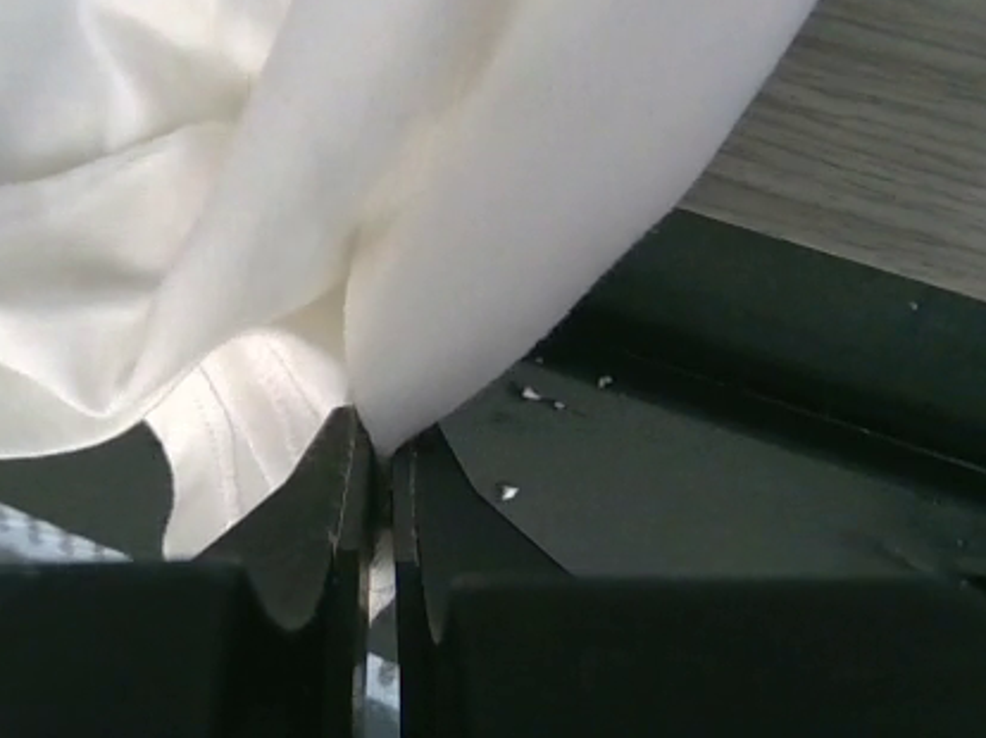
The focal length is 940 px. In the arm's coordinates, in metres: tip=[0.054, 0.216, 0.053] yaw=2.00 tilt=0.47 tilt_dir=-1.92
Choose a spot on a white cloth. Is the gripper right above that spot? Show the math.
White cloth: pixel (253, 84)
Going straight down, the gripper lands at: (463, 308)
Error right in the picture ≈ -0.029 m
Error up in the picture ≈ 0.049 m
Picture right, in the arm's axes = (cos(yaw), sin(yaw)) = (cos(2.00), sin(2.00)) = (-0.416, 0.909)
Picture up, in the arm's axes = (-sin(yaw), cos(yaw)) = (-0.909, -0.416)
Move = error right × picture right + error up × picture up = -0.029 × (-0.416, 0.909) + 0.049 × (-0.909, -0.416) = (-0.032, -0.047) m
New position = tip + move = (0.054, 0.216) + (-0.032, -0.047) = (0.022, 0.169) m
Length of the move = √((-0.032)² + (-0.047)²) = 0.057 m
Lined up (within 0.02 m)? 0.057 ≥ 0.02, so no
